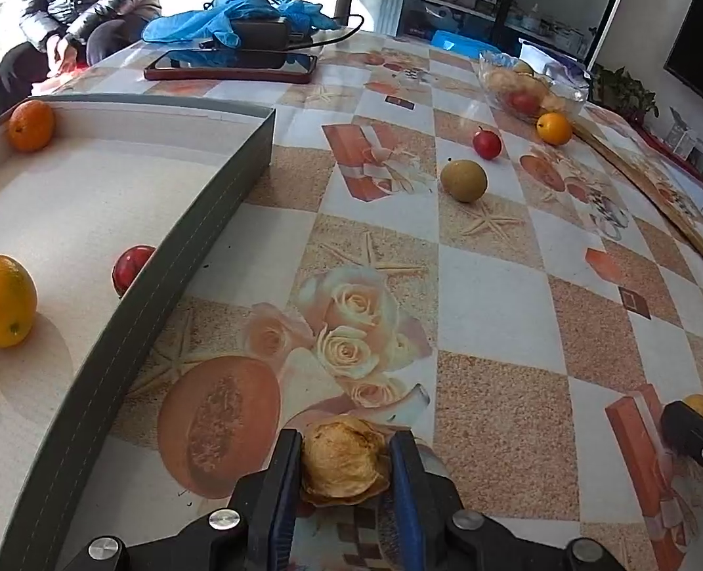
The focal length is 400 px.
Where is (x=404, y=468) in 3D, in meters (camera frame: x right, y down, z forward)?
(0.013, 0.044, 0.089)

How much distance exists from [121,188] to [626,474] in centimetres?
28.7

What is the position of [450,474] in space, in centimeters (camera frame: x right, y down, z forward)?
(3.4, 6.3, 12.4)

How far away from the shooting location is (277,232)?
0.189 metres

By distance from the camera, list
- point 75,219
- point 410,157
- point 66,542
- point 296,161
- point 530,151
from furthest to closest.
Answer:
point 530,151, point 410,157, point 296,161, point 75,219, point 66,542

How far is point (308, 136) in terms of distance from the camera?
25.7 centimetres

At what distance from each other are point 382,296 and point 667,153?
2.303 metres

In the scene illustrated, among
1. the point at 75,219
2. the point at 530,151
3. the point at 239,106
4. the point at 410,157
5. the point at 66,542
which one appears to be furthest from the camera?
the point at 530,151

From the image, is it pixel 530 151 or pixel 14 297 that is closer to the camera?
pixel 14 297

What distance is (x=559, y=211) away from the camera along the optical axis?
0.847 feet

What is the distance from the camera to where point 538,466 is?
0.129 meters

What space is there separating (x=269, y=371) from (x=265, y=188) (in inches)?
4.41

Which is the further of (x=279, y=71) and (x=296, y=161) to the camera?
(x=279, y=71)

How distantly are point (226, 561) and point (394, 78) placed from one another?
0.419 metres

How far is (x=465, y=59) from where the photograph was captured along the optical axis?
1.710 feet

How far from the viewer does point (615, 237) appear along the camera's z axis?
0.846 feet

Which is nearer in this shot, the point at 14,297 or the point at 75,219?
the point at 14,297

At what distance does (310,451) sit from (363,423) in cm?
1.7

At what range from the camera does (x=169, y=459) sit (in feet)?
0.364

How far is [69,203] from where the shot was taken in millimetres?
179

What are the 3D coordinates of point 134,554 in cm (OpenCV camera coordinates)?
(-4.3, 5.1, 5.8)

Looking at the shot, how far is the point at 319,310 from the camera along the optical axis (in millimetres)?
161

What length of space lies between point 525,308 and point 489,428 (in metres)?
0.071
